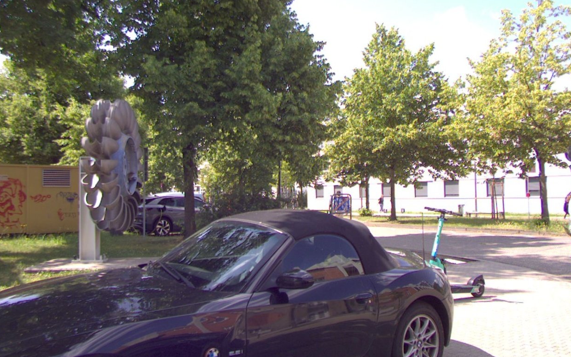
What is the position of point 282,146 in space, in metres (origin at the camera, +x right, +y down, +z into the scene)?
(-0.08, -0.68, 10.26)

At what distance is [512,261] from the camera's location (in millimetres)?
10492

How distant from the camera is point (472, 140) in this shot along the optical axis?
2110cm

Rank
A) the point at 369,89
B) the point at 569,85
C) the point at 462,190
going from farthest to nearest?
the point at 462,190, the point at 369,89, the point at 569,85

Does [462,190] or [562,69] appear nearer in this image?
[562,69]

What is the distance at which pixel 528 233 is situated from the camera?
1639 cm

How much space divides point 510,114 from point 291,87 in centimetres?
1029

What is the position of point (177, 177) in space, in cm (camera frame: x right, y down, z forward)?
(-1018, -10, 4273)

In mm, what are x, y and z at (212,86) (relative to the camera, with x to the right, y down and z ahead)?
(-2039, -2461, 12738)

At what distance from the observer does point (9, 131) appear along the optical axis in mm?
25742

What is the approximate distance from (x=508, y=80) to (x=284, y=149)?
11.8 metres

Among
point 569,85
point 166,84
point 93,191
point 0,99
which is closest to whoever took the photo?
point 93,191

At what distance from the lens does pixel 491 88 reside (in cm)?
1937

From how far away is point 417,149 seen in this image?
2284cm

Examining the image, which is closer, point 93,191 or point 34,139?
point 93,191

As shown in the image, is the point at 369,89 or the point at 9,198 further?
the point at 369,89

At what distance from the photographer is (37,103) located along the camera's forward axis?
26.9m

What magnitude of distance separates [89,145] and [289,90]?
215 inches

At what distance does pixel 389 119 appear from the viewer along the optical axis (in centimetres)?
2475

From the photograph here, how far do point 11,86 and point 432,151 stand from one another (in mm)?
25412

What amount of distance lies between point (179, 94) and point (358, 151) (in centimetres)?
1322

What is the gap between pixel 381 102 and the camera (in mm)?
23839

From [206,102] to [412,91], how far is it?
1355 cm
